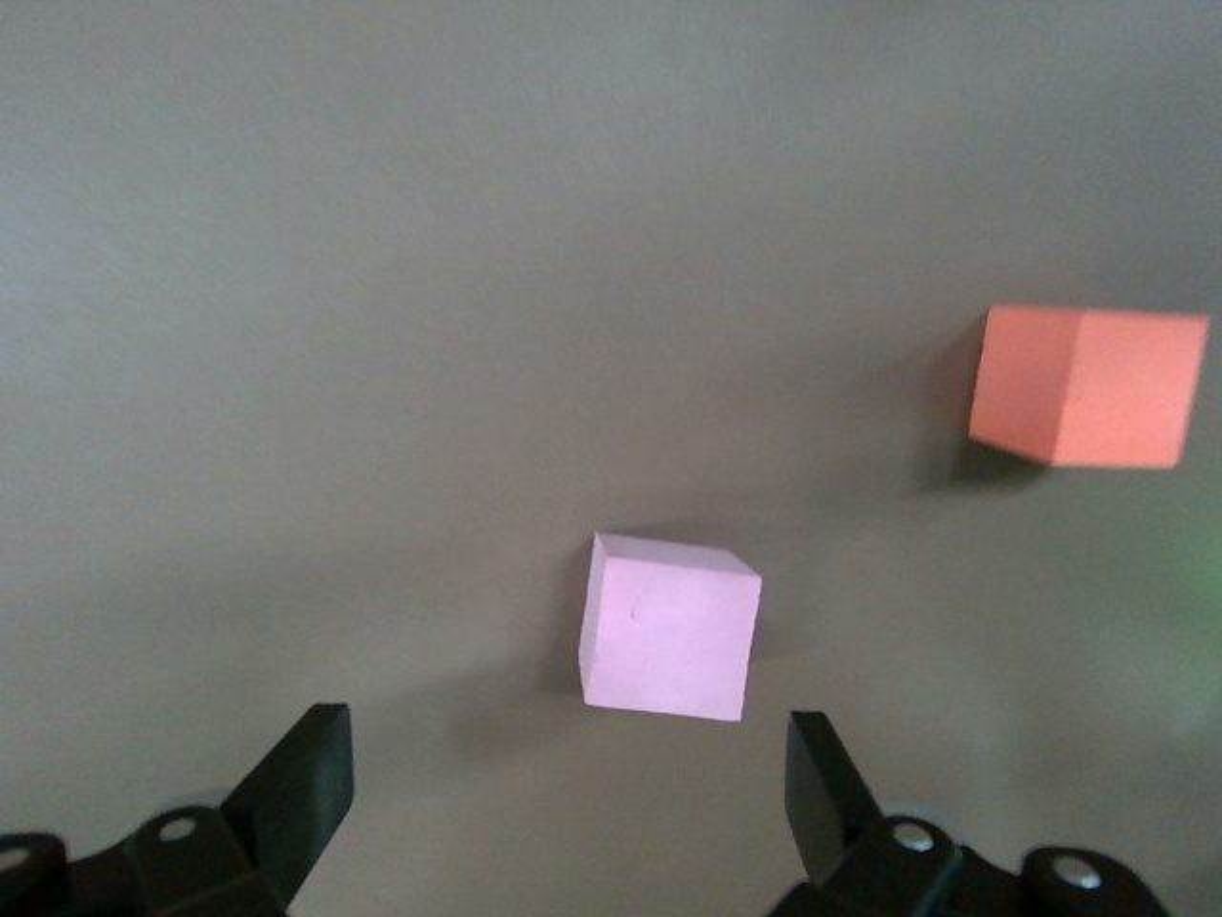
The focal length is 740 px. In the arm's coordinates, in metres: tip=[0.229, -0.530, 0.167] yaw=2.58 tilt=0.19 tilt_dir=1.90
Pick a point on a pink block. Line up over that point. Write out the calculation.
Pink block: pixel (669, 625)
Going straight down, the gripper lands at: (537, 529)
Error right in the image: about 0.046 m
Error up in the image: about -0.022 m
Image right, in the arm's axes = (cos(yaw), sin(yaw)) = (cos(2.58), sin(2.58)) = (-0.846, 0.533)
Image up, in the arm's axes = (-sin(yaw), cos(yaw)) = (-0.533, -0.846)
Move = error right * image right + error up * image up = 0.046 * (-0.846, 0.533) + (-0.022) * (-0.533, -0.846) = (-0.027, 0.043) m
Target = tip + move = (0.229, -0.530) + (-0.027, 0.043) = (0.202, -0.487) m
Length of the move = sqrt((-0.027)^2 + 0.043^2) = 0.051 m
Lined up to begin with (within 0.02 m)? 0.051 >= 0.02, so no
